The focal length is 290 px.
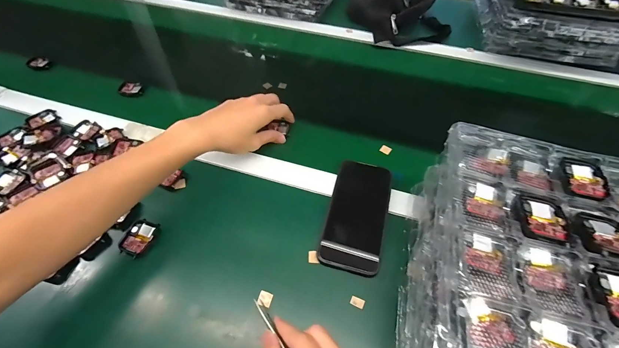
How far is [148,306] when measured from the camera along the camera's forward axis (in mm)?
392

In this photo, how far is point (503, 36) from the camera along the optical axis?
24.96 inches

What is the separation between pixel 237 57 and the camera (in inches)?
35.03

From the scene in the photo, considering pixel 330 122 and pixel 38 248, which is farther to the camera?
pixel 330 122

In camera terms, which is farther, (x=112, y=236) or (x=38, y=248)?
(x=112, y=236)

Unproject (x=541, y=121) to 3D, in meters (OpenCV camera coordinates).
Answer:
(0.614, -0.140, 0.773)

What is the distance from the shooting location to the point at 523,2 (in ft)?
1.900

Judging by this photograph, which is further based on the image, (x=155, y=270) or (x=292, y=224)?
(x=292, y=224)

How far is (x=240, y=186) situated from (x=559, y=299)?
390 mm

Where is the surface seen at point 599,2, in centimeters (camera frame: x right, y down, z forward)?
(56.2, -33.2, 56.6)

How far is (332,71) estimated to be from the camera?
2.377 ft

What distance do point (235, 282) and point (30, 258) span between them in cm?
24.8

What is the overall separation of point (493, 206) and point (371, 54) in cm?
68.6

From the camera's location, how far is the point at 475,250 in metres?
0.253

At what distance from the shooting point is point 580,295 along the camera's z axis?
0.745 ft

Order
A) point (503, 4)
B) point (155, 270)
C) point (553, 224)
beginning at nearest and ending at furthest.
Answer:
point (553, 224) → point (155, 270) → point (503, 4)

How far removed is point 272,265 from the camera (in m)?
0.475

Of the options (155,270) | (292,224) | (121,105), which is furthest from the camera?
(121,105)

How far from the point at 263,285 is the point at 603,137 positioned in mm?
916

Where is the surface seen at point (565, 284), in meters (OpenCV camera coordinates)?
(0.206, 0.089, 0.235)

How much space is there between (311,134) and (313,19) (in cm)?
39.6

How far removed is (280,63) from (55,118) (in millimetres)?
542

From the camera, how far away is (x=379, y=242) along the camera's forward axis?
37.4cm
